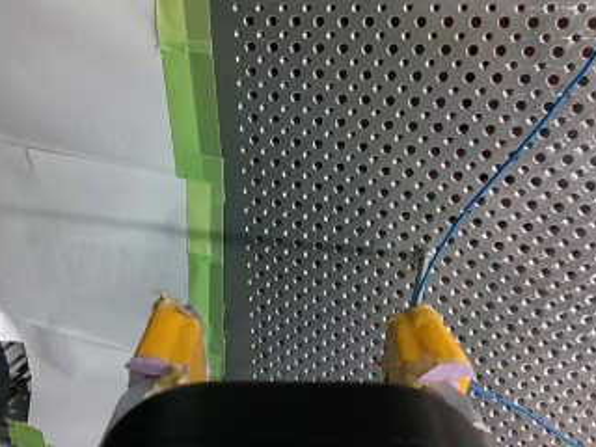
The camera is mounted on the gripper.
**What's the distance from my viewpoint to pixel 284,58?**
477 mm

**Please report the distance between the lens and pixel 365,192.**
502 mm

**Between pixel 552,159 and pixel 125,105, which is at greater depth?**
pixel 125,105

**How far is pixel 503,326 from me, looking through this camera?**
515 mm

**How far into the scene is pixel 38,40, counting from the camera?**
541 mm

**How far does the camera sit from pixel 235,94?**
501 mm

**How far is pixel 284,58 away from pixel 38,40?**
248 mm

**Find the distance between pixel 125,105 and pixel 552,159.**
381 mm

